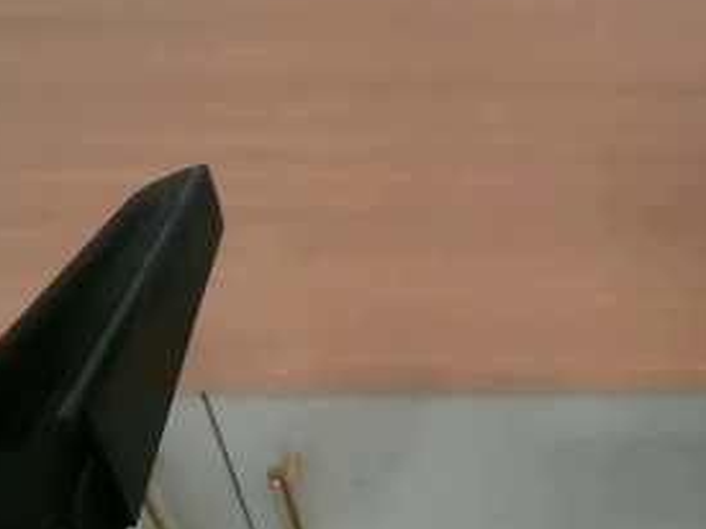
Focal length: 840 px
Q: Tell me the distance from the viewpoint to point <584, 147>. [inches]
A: approx. 21.0 inches
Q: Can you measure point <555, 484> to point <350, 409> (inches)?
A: approx. 5.5 inches
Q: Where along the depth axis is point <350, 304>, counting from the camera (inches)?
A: approx. 17.6 inches
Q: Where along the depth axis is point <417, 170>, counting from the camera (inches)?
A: approx. 20.9 inches
